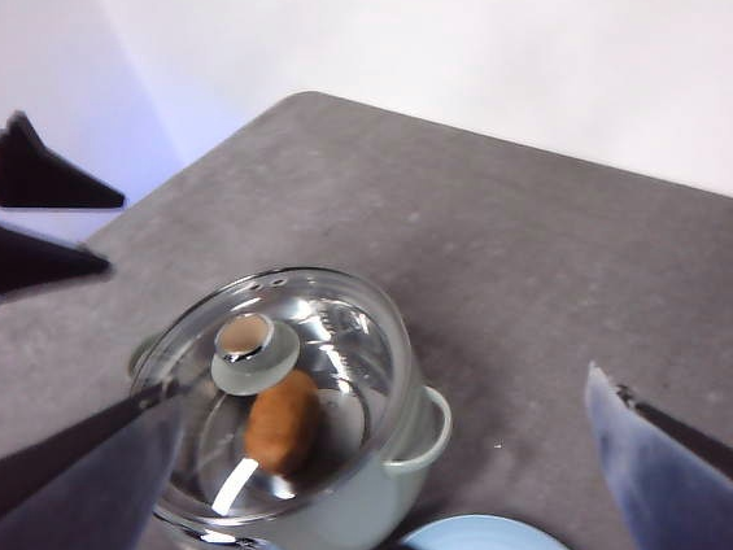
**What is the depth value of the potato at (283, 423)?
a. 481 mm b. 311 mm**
a.

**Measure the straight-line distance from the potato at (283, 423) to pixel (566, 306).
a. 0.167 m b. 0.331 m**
b.

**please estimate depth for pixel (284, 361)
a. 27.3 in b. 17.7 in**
b.

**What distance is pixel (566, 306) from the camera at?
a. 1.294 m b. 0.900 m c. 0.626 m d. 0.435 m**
c.

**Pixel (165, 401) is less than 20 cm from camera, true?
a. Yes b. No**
a.

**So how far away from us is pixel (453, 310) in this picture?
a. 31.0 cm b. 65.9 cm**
b.

